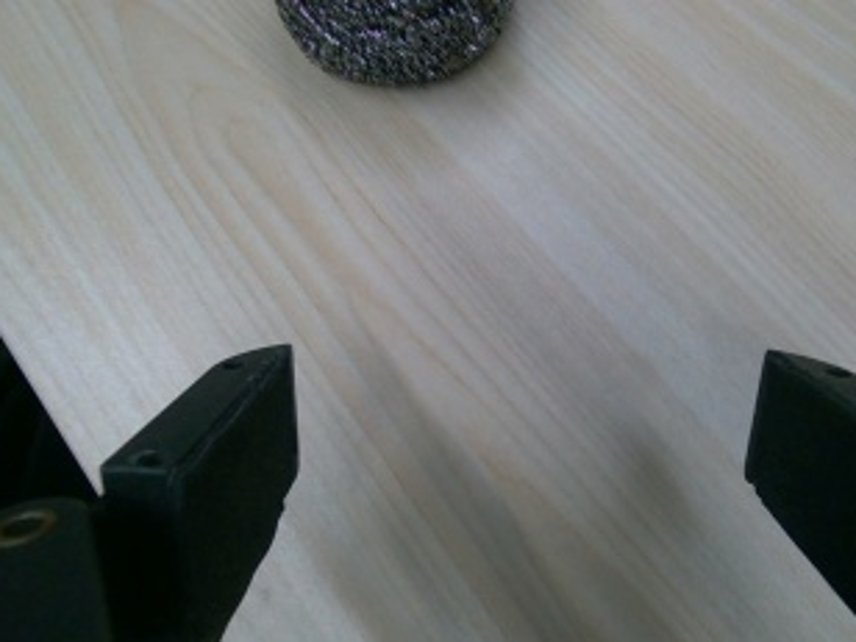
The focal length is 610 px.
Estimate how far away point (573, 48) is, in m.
0.150
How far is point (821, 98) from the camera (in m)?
0.143
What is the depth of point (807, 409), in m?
0.080
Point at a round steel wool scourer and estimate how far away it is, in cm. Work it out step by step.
Pixel: (384, 43)
Endpoints: (298, 43), (490, 43)
Apparent size = 490 - 298 = 192 px
True size ≈ 4.6 cm
Depth = focal length · true size / apparent size = 610 · 4.6 / 192 = 14.6 cm
